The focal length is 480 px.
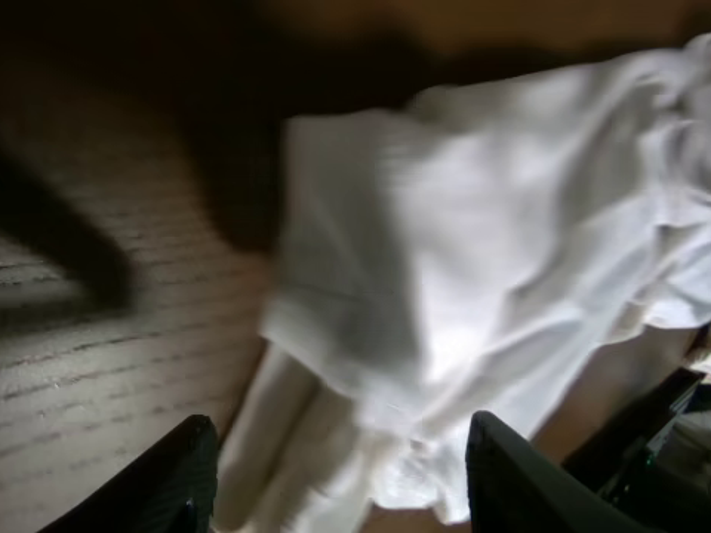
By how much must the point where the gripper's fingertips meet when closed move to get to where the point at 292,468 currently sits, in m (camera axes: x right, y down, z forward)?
(-0.013, 0.027, 0.047)

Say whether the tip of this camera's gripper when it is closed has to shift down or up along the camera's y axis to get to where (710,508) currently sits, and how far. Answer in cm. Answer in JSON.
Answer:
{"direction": "down", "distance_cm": 16.7}

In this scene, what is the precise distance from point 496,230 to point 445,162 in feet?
0.087

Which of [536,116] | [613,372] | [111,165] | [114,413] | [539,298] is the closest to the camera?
[111,165]

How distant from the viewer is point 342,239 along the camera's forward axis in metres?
0.090

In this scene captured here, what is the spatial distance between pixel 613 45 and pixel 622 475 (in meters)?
0.392

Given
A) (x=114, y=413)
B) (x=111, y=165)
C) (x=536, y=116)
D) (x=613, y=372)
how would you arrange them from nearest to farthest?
1. (x=111, y=165)
2. (x=114, y=413)
3. (x=536, y=116)
4. (x=613, y=372)

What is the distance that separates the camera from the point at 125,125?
0.087 meters

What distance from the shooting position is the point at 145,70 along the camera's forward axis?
86 millimetres

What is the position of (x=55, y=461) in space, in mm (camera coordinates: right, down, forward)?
(-69, 45, 105)

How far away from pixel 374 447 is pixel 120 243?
0.089 metres

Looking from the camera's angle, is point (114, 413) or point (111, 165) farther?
point (114, 413)

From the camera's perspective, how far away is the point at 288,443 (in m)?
0.145

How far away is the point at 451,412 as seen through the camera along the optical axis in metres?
0.148

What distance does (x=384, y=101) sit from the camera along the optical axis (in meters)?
0.125

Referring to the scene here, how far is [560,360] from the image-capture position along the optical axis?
18.6cm

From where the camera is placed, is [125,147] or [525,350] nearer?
[125,147]

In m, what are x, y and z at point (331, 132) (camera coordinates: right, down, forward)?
(-0.005, -0.026, 0.093)

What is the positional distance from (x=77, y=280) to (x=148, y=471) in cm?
4.5

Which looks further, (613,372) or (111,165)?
(613,372)

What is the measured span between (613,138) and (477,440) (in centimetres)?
13.0

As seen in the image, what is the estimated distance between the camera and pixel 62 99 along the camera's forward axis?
79mm

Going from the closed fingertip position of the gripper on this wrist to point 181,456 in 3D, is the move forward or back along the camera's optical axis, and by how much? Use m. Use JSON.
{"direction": "back", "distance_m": 0.021}

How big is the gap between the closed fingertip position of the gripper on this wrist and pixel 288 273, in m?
0.034

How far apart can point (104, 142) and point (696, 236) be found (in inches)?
10.70

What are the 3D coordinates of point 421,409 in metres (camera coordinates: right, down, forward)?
(0.014, 0.031, 0.106)

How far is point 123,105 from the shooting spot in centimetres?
8.6
